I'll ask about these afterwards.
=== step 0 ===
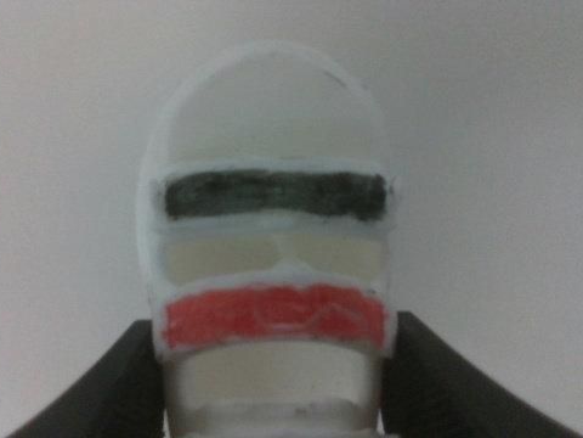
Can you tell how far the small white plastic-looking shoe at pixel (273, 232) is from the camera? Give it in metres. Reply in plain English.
0.092 m from the camera.
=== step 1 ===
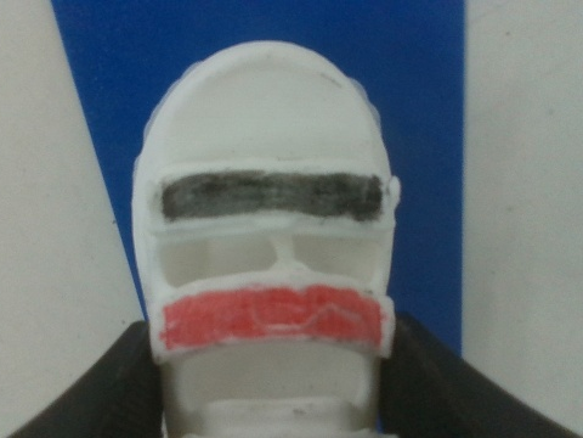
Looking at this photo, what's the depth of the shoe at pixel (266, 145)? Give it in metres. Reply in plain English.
Roughly 0.094 m.
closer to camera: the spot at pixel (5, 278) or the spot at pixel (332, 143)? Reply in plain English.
The spot at pixel (332, 143) is in front.
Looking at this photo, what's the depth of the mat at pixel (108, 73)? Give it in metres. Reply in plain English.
Around 0.136 m.
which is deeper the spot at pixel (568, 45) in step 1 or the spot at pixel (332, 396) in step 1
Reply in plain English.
the spot at pixel (568, 45) in step 1
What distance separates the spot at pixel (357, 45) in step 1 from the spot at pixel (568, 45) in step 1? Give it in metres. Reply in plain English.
It comes to 0.054 m.
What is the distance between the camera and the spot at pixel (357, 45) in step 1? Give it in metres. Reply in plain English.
It's about 0.136 m away.
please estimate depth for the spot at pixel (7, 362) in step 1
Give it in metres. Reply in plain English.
About 0.166 m.
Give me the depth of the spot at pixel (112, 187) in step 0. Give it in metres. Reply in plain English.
I'd say 0.177 m.
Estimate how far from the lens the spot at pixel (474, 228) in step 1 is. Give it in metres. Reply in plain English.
Estimated at 0.158 m.
